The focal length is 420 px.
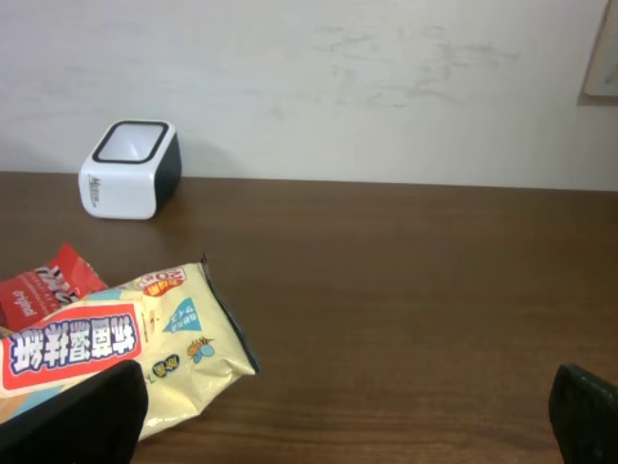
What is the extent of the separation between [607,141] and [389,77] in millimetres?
333

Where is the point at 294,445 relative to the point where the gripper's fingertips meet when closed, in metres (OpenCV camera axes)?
(-0.017, 0.098, 0.166)

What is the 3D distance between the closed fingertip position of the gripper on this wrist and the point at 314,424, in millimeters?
200

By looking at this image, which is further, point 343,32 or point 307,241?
point 343,32

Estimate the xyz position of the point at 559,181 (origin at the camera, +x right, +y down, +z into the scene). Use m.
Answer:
(0.381, -0.077, 0.601)

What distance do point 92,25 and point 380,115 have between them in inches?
15.27

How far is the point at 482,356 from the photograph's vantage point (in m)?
0.319

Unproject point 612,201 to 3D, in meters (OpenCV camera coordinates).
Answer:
(0.445, -0.044, 0.571)

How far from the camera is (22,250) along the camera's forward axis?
464 mm

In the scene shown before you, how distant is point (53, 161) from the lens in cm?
64.7

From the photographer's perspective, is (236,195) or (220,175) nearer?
(236,195)

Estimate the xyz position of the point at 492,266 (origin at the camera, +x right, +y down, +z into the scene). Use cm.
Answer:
(19.7, 3.7, 43.1)

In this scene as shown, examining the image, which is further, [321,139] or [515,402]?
[321,139]

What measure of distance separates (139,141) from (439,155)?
0.406 meters

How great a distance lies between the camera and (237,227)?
19.84 inches

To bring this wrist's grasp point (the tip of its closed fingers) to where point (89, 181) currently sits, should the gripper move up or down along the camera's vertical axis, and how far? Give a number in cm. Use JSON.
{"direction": "up", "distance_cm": 9.4}

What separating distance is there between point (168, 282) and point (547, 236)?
0.427m

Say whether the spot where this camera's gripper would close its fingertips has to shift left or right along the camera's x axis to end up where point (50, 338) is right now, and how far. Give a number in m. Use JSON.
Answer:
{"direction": "left", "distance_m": 0.161}

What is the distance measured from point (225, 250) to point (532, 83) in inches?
17.94

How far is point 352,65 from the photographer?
547mm

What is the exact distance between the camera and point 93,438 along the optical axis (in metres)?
0.080

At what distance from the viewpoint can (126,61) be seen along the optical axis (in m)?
0.568

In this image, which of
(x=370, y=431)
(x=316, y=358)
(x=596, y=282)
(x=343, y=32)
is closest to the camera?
(x=370, y=431)

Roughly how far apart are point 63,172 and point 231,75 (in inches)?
11.81

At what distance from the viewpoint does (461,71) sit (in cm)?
53.9

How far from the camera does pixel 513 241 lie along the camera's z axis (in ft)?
1.554

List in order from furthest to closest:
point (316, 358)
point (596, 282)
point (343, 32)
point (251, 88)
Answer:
point (251, 88) → point (343, 32) → point (596, 282) → point (316, 358)
